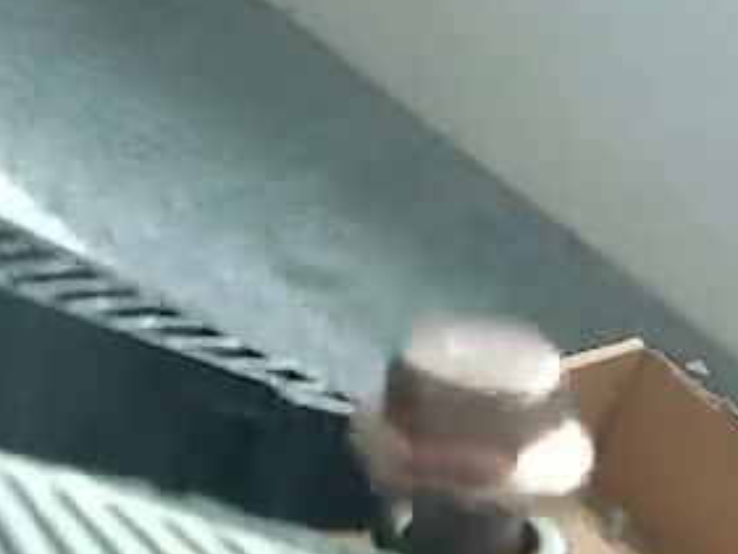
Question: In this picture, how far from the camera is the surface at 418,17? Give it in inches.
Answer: 22.0

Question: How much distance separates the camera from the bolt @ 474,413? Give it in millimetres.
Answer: 99

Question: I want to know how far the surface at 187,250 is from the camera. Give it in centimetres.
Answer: 40.6

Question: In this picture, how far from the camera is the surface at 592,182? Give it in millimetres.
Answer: 516

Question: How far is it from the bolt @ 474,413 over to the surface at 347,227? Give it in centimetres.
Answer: 36.3

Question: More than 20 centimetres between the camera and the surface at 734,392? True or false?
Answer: true

